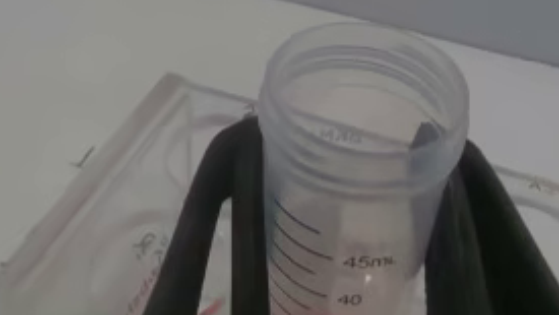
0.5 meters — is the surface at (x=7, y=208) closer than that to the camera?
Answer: Yes
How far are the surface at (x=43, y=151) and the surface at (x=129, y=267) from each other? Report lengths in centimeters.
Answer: 7.1 centimeters
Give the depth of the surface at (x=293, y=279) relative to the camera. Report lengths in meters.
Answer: 0.118 meters
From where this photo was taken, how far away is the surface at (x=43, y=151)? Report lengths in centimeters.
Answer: 26.2 centimeters
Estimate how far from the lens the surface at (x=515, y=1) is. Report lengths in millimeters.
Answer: 325 millimeters
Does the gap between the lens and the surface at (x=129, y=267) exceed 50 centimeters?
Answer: No
